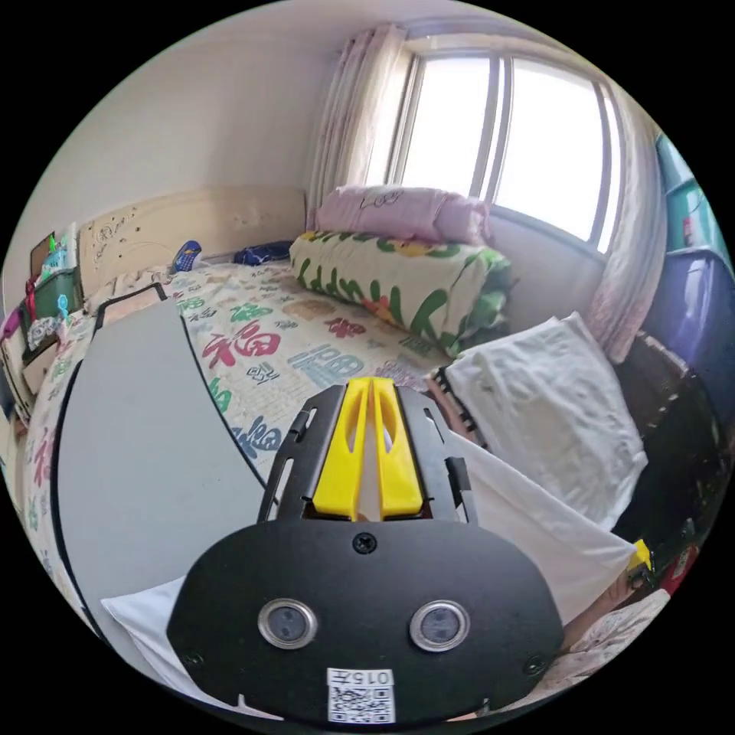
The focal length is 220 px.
Measured from the camera, the spot at pixel [276, 197] is 1460 millimeters away.
From the camera's viewpoint, the closer of the spot at pixel [535, 321] and the spot at pixel [335, 517] is the spot at pixel [335, 517].
Along the camera's viewing axis, the spot at pixel [452, 203] is 548 millimeters out.
Along the camera's viewing axis, the spot at pixel [404, 338] is 727 millimeters out.
From the camera's viewpoint, the farther of the spot at pixel [358, 194] and the spot at pixel [383, 342] is the spot at pixel [358, 194].
The spot at pixel [404, 338] and the spot at pixel [358, 194] sit about 735 millimeters from each other.
